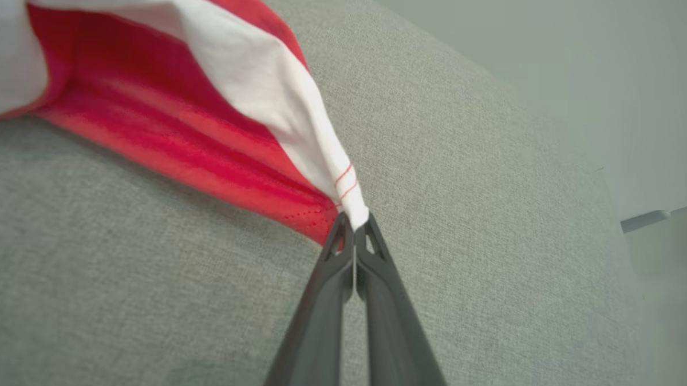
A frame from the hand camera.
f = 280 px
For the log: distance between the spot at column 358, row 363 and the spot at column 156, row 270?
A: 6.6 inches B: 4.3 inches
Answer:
B
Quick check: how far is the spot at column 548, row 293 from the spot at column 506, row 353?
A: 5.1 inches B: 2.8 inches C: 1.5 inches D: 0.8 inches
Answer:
B
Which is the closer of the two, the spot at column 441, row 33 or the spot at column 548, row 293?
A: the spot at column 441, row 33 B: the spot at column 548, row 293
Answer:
B
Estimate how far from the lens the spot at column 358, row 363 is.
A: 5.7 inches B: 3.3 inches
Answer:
A
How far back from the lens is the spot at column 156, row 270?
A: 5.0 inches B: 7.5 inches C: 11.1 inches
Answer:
A
